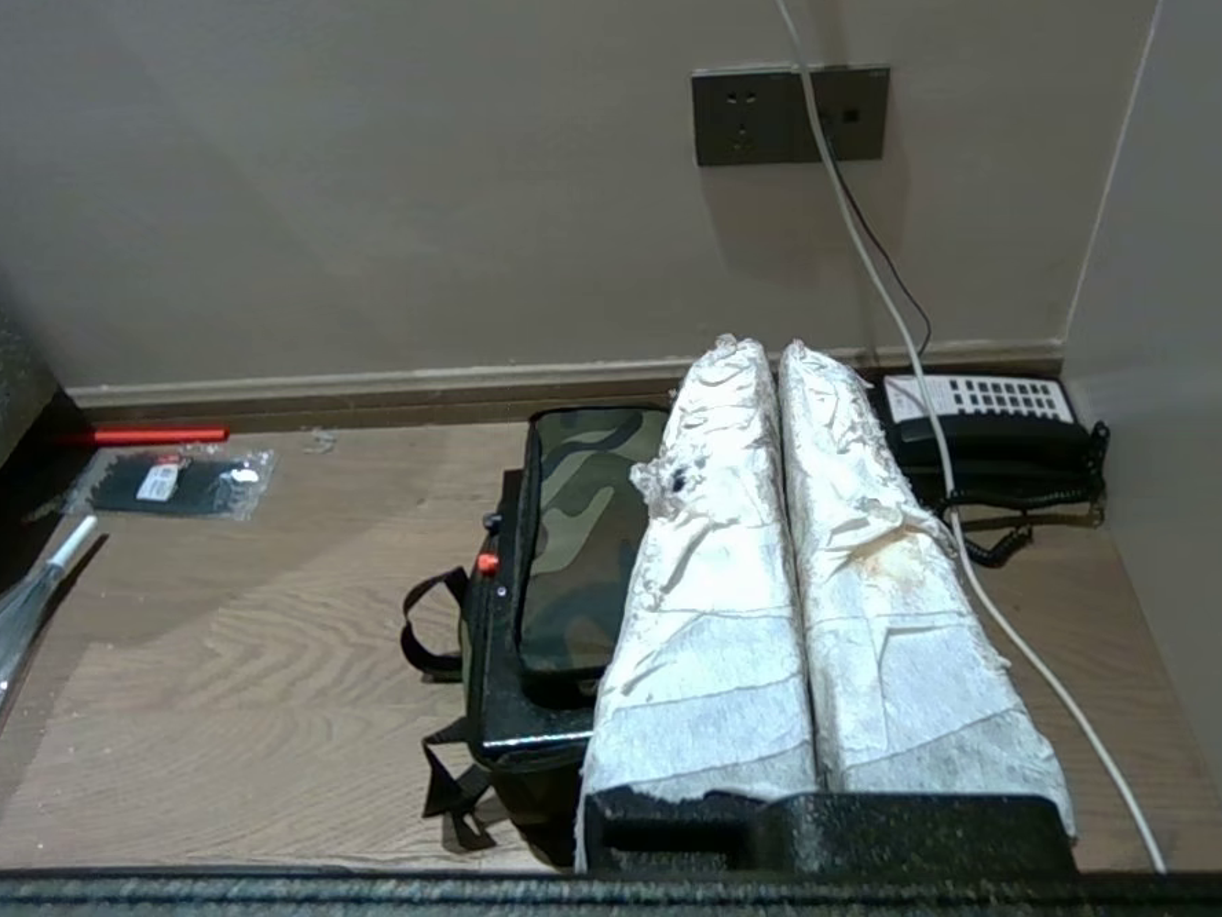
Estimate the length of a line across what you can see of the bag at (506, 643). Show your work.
Real size: about 38.6 cm
Edge pixels: (462, 847), (559, 409)
Apparent size = sqrt((559 - 462)^2 + (847 - 409)^2) = 449 px
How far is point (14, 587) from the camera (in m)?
0.944
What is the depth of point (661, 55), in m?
0.774
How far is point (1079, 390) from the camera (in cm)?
97.4
